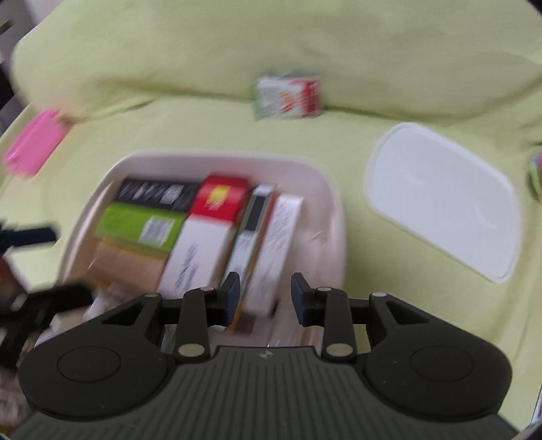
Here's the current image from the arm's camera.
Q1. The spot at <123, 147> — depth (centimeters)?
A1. Approx. 52.5 centimeters

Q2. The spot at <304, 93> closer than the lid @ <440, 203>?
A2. No

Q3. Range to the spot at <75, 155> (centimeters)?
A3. Approx. 56.8 centimeters

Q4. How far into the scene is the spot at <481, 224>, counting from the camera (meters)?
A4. Approx. 0.277 meters

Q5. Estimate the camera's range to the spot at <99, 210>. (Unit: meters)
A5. Approx. 0.270 meters

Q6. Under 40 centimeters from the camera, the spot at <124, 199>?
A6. Yes

